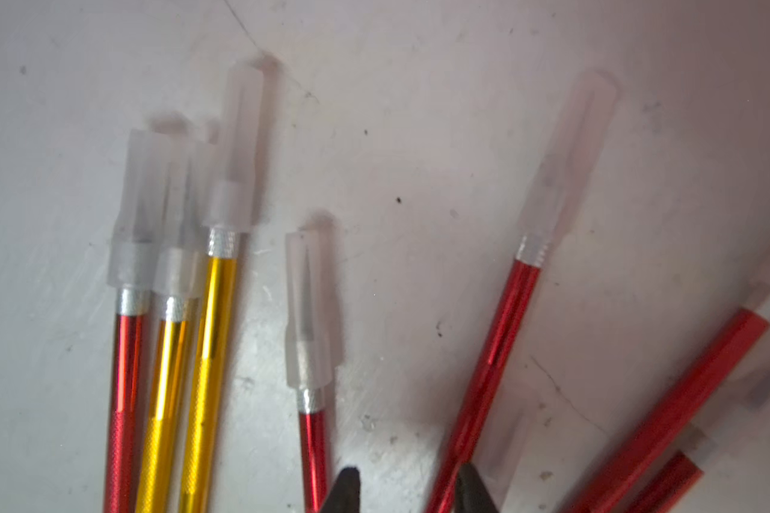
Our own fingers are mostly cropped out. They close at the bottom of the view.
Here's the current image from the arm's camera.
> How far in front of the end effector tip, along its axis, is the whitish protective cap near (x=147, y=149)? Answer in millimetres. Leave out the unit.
53
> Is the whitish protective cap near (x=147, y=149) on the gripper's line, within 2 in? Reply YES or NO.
NO
